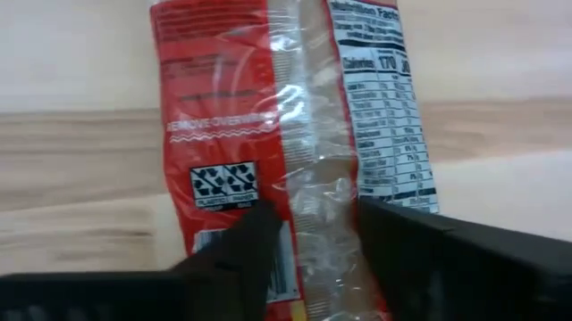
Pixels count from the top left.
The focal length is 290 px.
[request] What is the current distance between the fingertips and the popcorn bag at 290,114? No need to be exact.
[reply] 4 cm.
